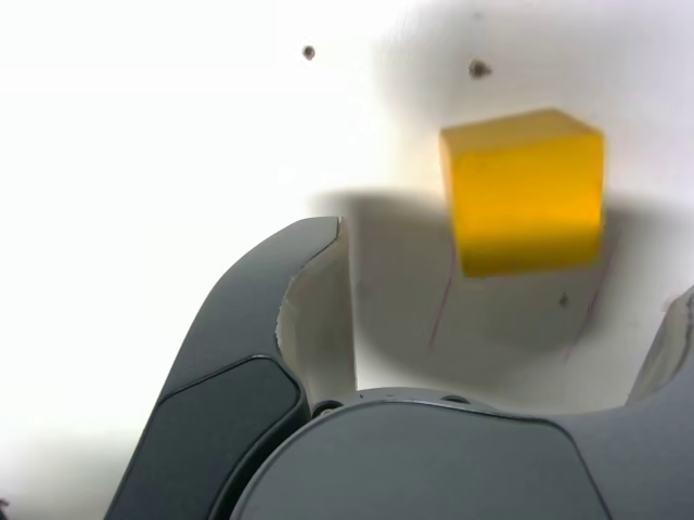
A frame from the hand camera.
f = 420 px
1. Depth to the spot at (384, 330), please. Answer in a sentence.
From where the picture was taken, the spot at (384, 330) is about 197 mm away.
2. Work out how far the spot at (645, 139) is from the camera's viewpoint. Answer in a sentence.
From where the picture was taken, the spot at (645, 139) is about 144 mm away.
3. Looking at this photo, what's the depth of the spot at (184, 173)? Answer in a sentence.
The camera is separated from the spot at (184, 173) by 170 mm.
4. Estimate depth: the spot at (508, 403). Answer in a sentence.
The spot at (508, 403) lies at roughly 210 mm from the camera.
5. I want to know how far the spot at (665, 114) is from the camera. Answer in a sentence.
Relative to the camera, the spot at (665, 114) sits at a depth of 140 mm.
6. How far away from the viewer does the spot at (454, 159) sit? Answer in a sentence.
The depth at the spot at (454, 159) is 116 mm.
